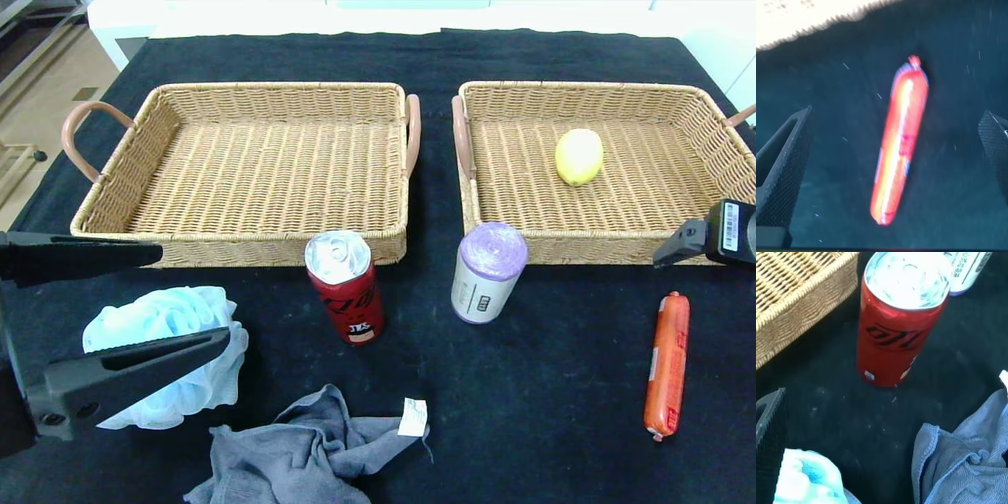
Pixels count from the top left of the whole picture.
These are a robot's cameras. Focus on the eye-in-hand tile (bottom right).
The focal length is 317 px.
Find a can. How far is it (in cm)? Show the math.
Position in the image: (898, 314)
Opposite edges: (861, 304), (935, 323)
Size in pixels = √((935 − 861)² + (323 − 304)²) = 76 px
Physical size ≈ 5.0 cm
Depth = focal length × physical size ÷ size in pixels = 317 × 5.0 ÷ 76 = 20.9 cm
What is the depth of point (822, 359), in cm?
32.4
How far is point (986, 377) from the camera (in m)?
0.341
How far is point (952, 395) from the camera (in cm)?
33.1
